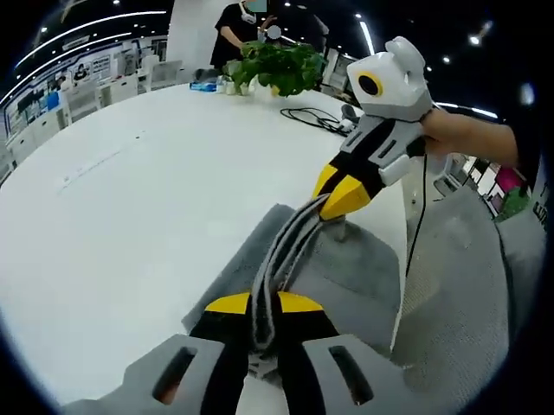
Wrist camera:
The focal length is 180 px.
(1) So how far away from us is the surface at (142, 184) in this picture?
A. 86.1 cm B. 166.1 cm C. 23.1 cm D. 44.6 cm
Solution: C
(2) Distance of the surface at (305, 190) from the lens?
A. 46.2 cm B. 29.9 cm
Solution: B
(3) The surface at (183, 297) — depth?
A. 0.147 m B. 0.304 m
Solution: A
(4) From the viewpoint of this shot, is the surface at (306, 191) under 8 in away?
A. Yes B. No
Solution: B
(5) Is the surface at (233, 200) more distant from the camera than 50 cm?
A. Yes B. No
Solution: B
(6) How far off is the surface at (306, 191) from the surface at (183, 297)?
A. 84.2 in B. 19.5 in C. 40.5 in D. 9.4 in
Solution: D
